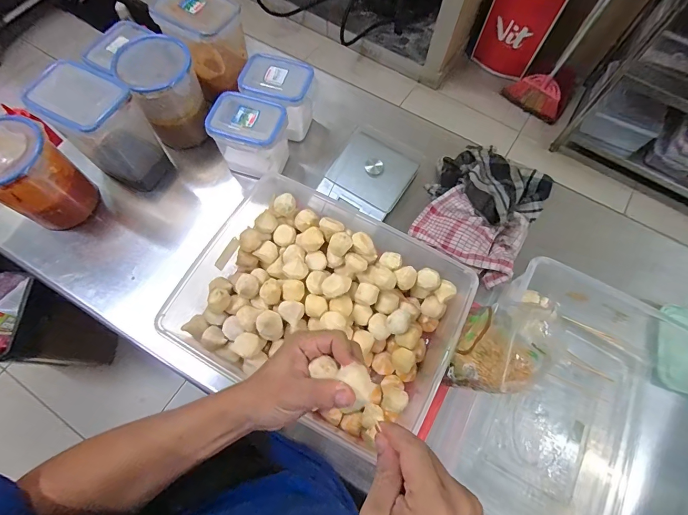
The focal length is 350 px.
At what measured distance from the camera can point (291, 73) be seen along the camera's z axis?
637 millimetres

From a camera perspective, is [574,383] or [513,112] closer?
[574,383]

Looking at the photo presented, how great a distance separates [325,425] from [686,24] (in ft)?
5.332

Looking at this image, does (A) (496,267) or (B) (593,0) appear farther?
(B) (593,0)

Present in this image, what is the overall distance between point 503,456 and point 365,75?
73.11 inches

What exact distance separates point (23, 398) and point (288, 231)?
1.488 m

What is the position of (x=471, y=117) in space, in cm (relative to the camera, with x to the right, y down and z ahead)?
(63.1, -69.6, 175.7)

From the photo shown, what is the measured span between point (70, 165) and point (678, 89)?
184.8cm

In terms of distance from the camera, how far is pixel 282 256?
0.551 meters

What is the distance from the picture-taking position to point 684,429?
547mm

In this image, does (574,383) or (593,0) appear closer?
(574,383)

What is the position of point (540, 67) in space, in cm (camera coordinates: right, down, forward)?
(92.0, -89.3, 165.7)

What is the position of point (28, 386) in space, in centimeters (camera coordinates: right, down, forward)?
(-119.1, 48.8, 133.6)

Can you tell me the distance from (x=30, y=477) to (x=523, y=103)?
6.863 feet

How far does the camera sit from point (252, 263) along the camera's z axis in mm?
564

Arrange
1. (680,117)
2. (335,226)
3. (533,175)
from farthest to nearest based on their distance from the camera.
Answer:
(680,117) > (533,175) > (335,226)

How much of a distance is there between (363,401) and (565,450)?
436mm

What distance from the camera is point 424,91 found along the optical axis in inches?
70.24

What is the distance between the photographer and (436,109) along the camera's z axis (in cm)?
174.2

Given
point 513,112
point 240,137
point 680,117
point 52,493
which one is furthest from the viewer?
point 513,112

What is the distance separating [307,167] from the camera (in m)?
0.766

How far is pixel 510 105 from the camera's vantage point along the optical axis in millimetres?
1808

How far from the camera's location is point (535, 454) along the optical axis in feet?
1.725
